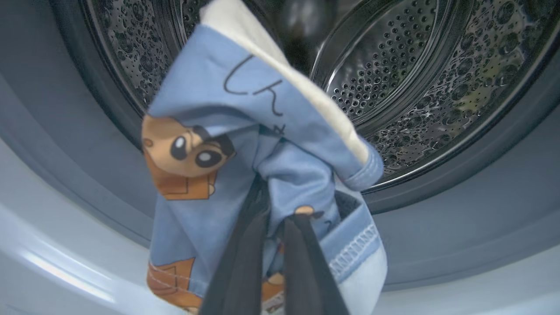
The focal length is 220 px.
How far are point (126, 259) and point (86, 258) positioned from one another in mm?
36

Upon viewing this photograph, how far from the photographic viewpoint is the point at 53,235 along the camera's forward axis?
15.2 centimetres

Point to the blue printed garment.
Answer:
(245, 131)

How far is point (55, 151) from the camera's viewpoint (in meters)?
0.118

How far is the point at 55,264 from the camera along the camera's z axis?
0.512ft

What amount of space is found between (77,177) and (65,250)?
0.271 feet

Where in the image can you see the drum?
[415,79]

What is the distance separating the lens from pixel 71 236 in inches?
5.94

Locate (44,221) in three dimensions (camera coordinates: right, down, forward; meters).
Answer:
(-0.167, 0.049, 0.144)

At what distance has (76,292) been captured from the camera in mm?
162

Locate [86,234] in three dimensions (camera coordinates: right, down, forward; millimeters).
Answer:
(-139, 59, 149)

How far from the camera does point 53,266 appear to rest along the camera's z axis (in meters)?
0.155

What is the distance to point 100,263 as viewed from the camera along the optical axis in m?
0.166

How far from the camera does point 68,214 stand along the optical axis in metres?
0.139
